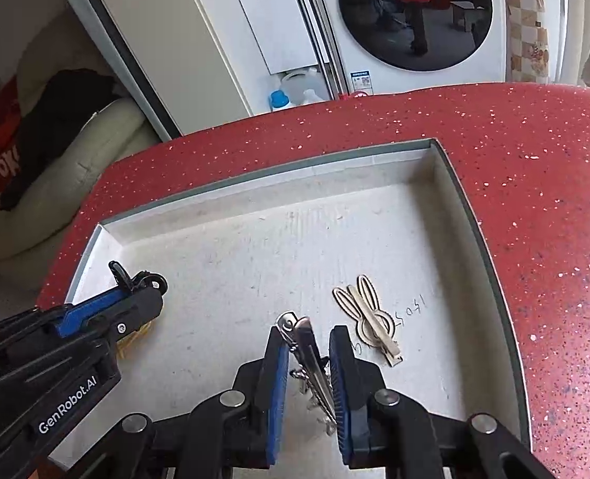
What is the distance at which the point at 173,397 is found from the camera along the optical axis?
16.9cm

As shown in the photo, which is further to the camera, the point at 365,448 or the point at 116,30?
the point at 116,30

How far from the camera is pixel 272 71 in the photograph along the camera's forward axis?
107.5cm

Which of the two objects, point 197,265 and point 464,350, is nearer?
point 464,350

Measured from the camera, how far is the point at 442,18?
2.502 ft

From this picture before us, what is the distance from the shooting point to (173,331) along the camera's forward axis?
0.198 meters

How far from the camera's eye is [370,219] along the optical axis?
0.671ft

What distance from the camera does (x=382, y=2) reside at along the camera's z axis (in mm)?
767

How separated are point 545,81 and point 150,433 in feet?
4.510

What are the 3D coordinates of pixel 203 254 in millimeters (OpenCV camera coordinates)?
(-68, 10, 233)

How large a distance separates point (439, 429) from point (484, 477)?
1.9 centimetres

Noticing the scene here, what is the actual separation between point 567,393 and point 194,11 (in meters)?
0.928

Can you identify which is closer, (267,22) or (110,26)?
(110,26)

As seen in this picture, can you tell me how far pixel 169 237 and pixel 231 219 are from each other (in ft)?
0.200

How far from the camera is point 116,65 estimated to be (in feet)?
2.530

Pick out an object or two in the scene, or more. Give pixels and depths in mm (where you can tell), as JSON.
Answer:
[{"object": "star clip", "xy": [309, 370]}, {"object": "beige bunny clip", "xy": [370, 317], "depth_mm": 160}]

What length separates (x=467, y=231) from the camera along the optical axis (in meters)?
0.151

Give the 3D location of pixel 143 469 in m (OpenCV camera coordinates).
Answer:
(-0.033, 0.048, 0.050)
